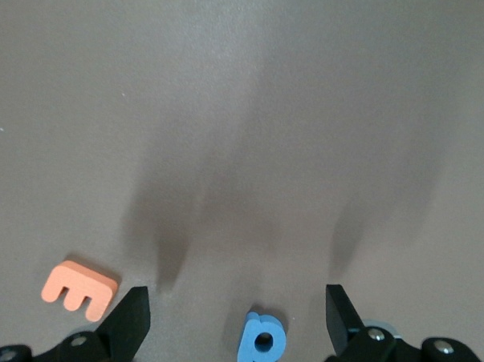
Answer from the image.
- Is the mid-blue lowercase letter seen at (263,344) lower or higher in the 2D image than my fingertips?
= lower
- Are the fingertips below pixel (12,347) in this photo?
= no
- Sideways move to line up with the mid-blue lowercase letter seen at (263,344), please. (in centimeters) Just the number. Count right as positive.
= 1.4
